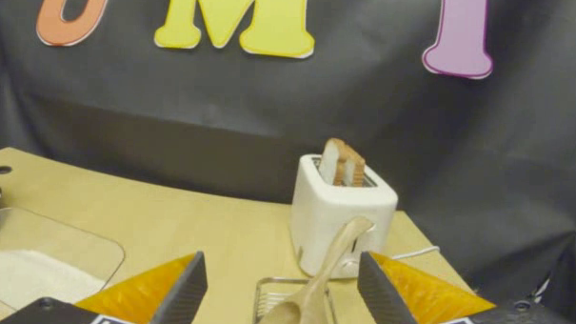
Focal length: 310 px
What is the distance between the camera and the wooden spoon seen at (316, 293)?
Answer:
287 mm
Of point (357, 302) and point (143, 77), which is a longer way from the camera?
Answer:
point (143, 77)
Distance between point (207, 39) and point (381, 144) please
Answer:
434 mm
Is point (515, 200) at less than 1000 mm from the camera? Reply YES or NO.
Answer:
YES
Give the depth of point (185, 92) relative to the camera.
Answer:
624 mm
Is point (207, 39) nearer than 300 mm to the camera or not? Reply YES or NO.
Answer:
NO
